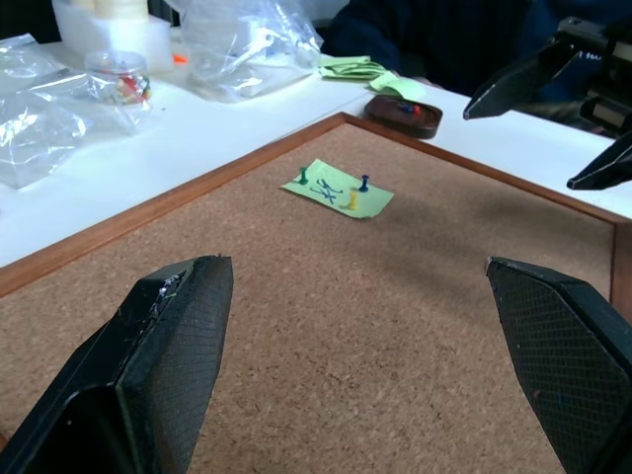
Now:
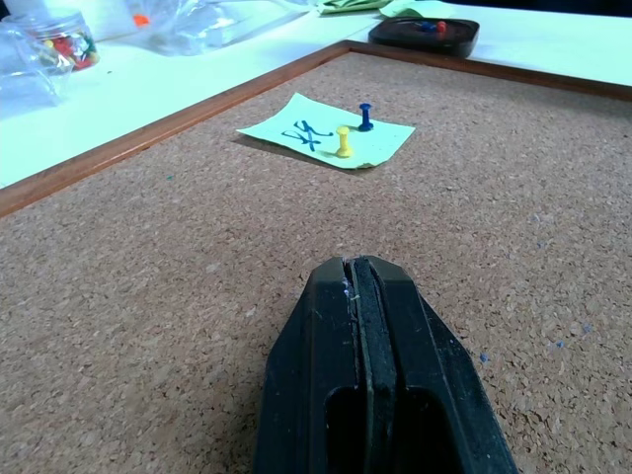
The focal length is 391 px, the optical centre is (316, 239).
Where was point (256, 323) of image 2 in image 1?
[317, 300]
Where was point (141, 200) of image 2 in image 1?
[230, 225]
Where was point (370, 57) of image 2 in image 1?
[361, 130]
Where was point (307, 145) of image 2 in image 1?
[328, 199]
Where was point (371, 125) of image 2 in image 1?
[367, 189]
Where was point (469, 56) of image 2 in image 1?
[430, 140]
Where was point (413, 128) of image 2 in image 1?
[393, 194]
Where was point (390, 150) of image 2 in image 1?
[379, 207]
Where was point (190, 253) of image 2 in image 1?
[270, 260]
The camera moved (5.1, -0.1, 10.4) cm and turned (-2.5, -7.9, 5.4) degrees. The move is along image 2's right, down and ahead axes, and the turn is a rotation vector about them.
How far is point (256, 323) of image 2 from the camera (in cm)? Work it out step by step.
Same point in image 1: (317, 300)
Lens distortion: small
Corrected for the turn = (317, 300) rotated by (2.5, 7.9, -5.4) degrees = (376, 280)
Shift in x = 376 - 256 = 120 px
Pixels from centre = 376 - 316 = 60 px
Depth = (focal length · move right - pixels from centre · move ahead) / shift = (391 · 5.1 - 60 · 10.4) / 120 = (1994.1 - 624) / 120 = 1370.1 / 120 = 11.4 cm
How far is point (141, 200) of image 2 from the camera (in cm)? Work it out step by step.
Same point in image 1: (230, 225)
Lens distortion: small
Corrected for the turn = (230, 225) rotated by (2.5, 7.9, -5.4) degrees = (283, 214)
Shift in x = 283 - 141 = 142 px
Pixels from centre = 283 - 316 = -33 px
Depth = (focal length · move right - pixels from centre · move ahead) / shift = (391 · 5.1 - (-33) · 10.4) / 142 = (1994.1 - (-343.2)) / 142 = 2337.3 / 142 = 16.5 cm
